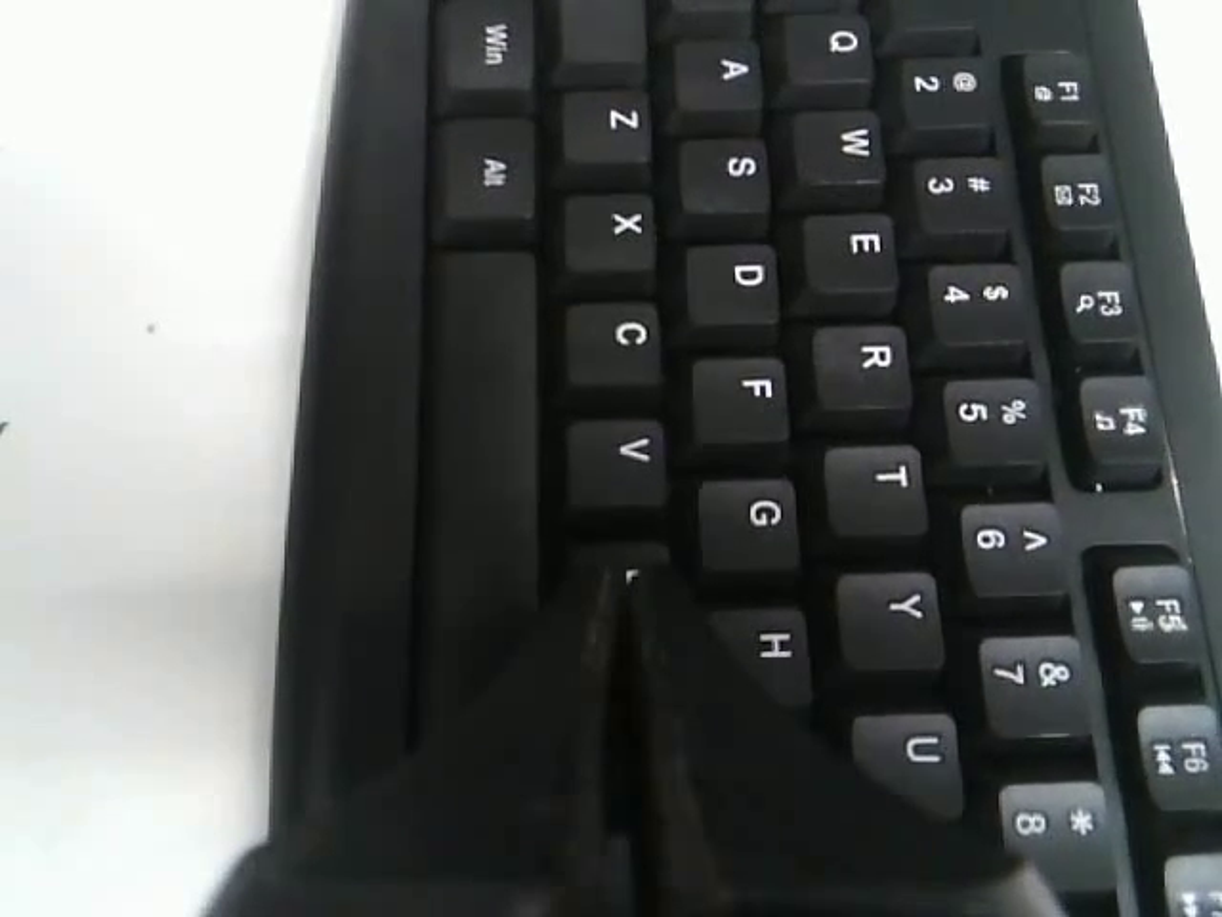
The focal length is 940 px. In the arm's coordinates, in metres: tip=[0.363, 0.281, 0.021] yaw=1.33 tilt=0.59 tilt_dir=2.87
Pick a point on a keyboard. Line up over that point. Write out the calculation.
Keyboard: pixel (795, 304)
Spot straight below the gripper: (617, 680)
Gap right in the image ≈ 0.027 m
Gap up in the image ≈ 0.057 m
Image right, in the arm's axes = (cos(yaw), sin(yaw)) = (cos(1.33), sin(1.33)) = (0.238, 0.971)
Image up, in the arm's axes = (-sin(yaw), cos(yaw)) = (-0.971, 0.238)
Move = gap right × image right + gap up × image up = 0.027 × (0.238, 0.971) + 0.057 × (-0.971, 0.238) = (-0.049, 0.040) m
Target = tip + move = (0.363, 0.281) + (-0.049, 0.040) = (0.314, 0.321) m
Distance to move = √((-0.049)² + 0.040²) = 0.063 m
Already lined up (within 0.02 m)? 0.063 ≥ 0.02, so no
